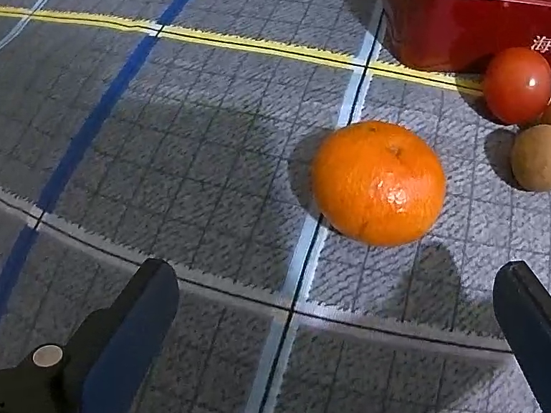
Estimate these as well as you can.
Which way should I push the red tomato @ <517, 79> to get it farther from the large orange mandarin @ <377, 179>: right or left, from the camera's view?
right
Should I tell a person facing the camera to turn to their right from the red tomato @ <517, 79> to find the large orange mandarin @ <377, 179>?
yes
